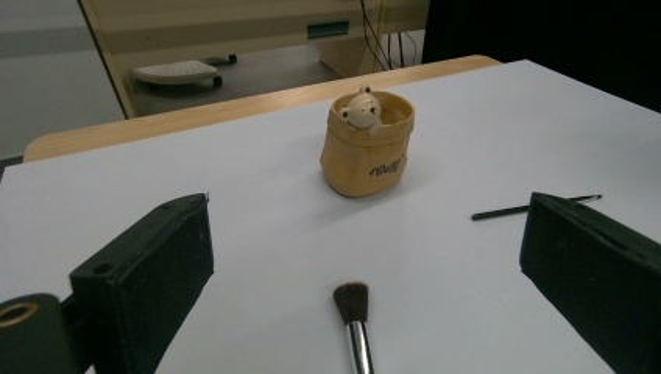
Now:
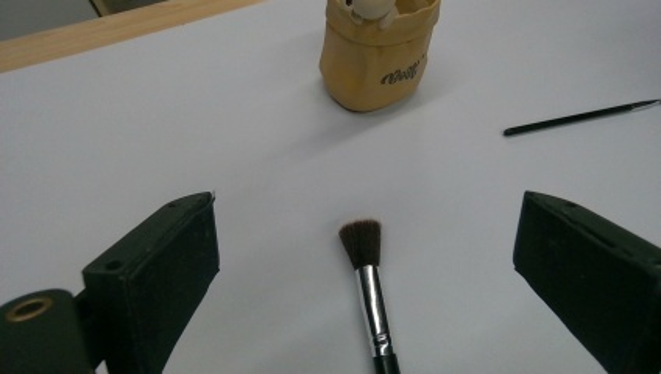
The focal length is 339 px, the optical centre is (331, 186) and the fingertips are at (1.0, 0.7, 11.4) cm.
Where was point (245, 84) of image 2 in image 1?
[257, 173]
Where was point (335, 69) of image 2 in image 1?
[333, 163]
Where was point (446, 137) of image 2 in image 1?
[425, 220]
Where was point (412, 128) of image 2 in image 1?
[396, 211]
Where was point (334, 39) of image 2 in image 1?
[333, 141]
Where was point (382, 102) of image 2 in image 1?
[371, 190]
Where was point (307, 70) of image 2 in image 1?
[309, 164]
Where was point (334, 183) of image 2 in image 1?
[329, 253]
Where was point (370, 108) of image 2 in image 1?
[361, 194]
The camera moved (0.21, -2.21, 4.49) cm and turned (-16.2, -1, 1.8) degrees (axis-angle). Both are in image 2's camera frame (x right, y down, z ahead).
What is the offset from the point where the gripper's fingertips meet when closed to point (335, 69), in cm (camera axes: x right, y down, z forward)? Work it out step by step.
In image 1: (333, 163)
Lens distortion: small
Without the rotation = (333, 163) rotated by (16.2, 1, -1.8) degrees = (337, 62)
Shift in y = 62 − 69 = -7 px, too small to triangulate
Depth ≈ 24.9 cm
Right of the camera ≈ 0.4 cm
Down from the camera ≈ -8.7 cm
Offset = (right, down, depth) − fingertips = (0.4, -8.7, 24.9) − (1.0, 0.7, 11.4) = (-0.6, -9.4, 13.5) cm
Is that point where the fingertips would close? no
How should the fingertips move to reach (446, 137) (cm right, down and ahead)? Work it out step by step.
In image 1: (425, 220)
Lens distortion: small
Without the rotation = (425, 220) rotated by (16.2, 1, -1.8) degrees = (432, 120)
Shift in y = 120 − 137 = -17 px
Pixels from centre = 120 − 186 = -66 px
Depth = (focal length × move down − pixels from centre × move ahead) / shift = (339 × (-2.21) − (-66) × 4.49) / (-17) = (-749.19 − (-296.34)) / (-17) = -452.85 / (-17) = 26.6 cm
Right of the camera = (x − centre x) × depth / focal length = (446 − 331) × 26.6 / 339 = 9.0 cm
Down from the camera = (y − centre y) × depth / focal length = (137 − 186) × 26.6 / 339 = -3.8 cm
Offset = (right, down, depth) − fingertips = (9.0, -3.8, 26.6) − (1.0, 0.7, 11.4) = (8.0, -4.5, 15.2) cm
Is that point where the fingertips would close? no
